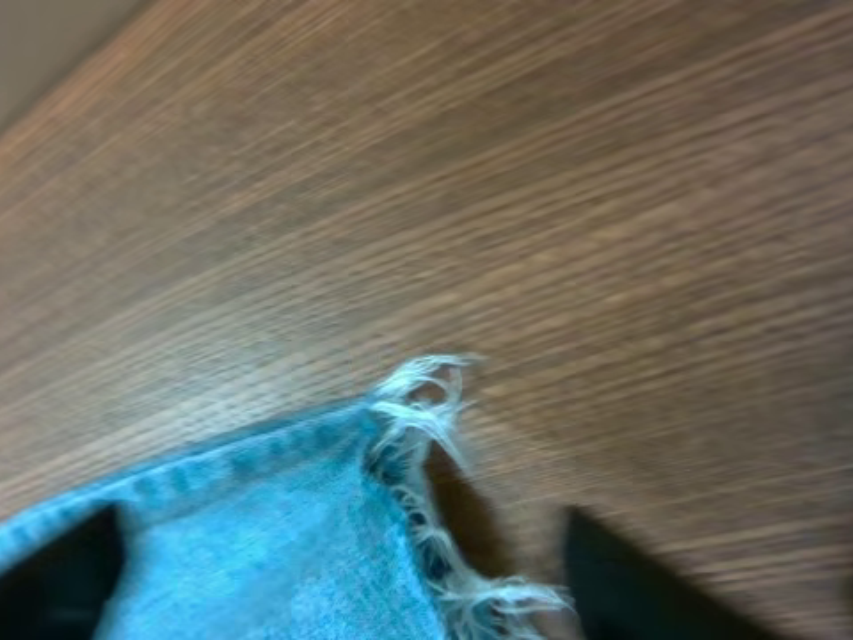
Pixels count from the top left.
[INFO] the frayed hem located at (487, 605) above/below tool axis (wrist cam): down: 6 cm
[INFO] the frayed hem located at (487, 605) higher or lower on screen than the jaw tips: lower
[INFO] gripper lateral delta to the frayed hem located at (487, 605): right: 4 cm
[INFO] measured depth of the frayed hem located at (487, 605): 15 cm
